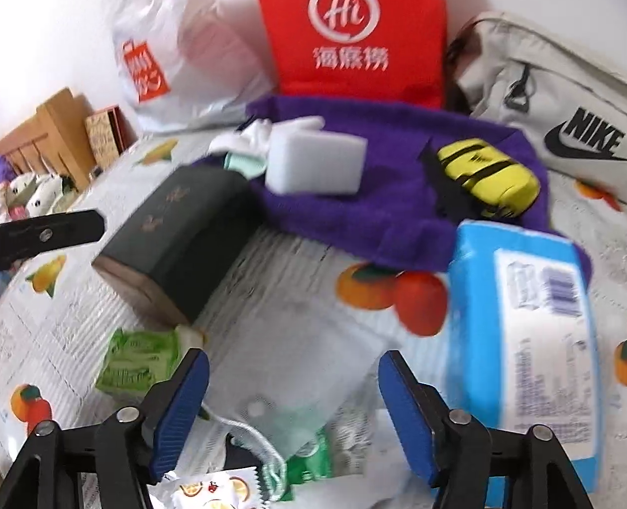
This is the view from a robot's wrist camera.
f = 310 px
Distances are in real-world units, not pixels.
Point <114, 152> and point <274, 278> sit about 769 millimeters from each other.
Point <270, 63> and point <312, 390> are 444 millimeters apart.
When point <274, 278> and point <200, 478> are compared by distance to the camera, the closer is point <200, 478>.
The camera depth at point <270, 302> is 219 millimeters.
